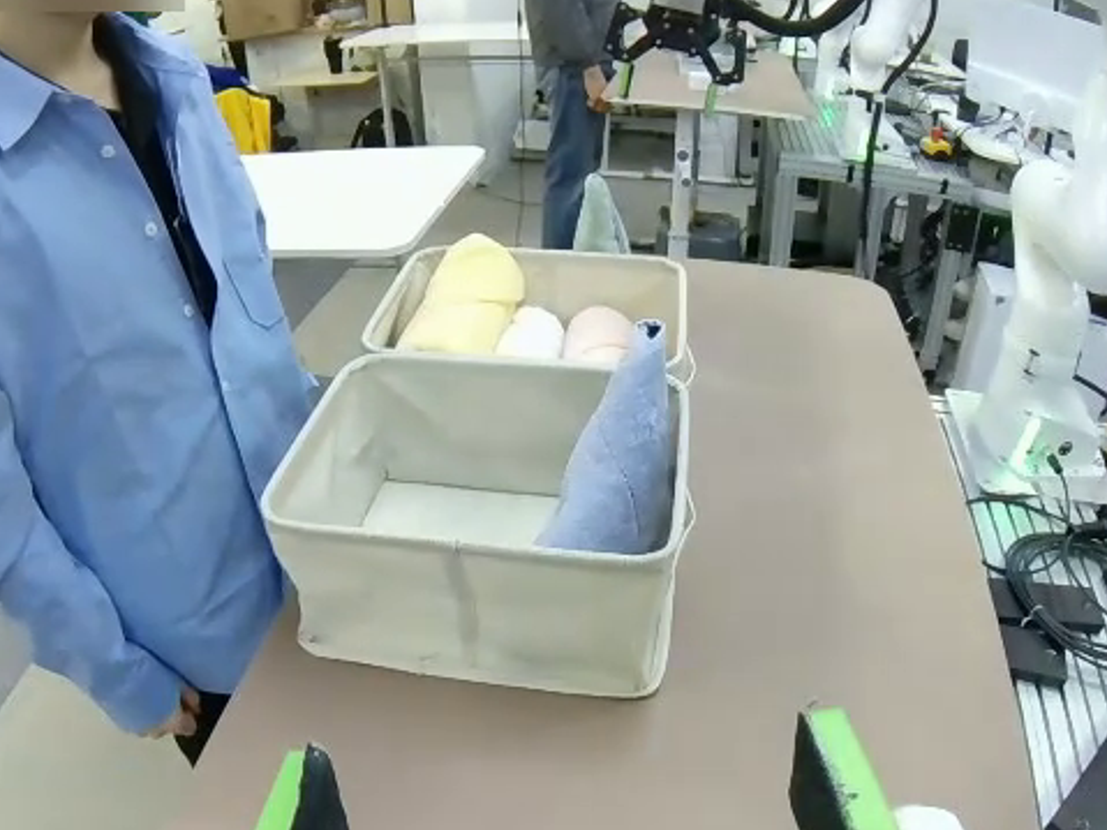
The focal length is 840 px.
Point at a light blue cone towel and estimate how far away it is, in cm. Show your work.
Location: (620, 458)
Edge pixels: (586, 428), (674, 463)
Apparent span = sqrt((674 - 586)^2 + (463 - 428)^2) = 95 px
Physical span: about 7.1 cm
Distance from the camera = focal length * physical span / apparent span = 840 * 7.1 / 95 = 62.8 cm
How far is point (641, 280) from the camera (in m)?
0.830
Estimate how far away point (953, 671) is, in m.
0.576
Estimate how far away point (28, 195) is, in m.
0.534
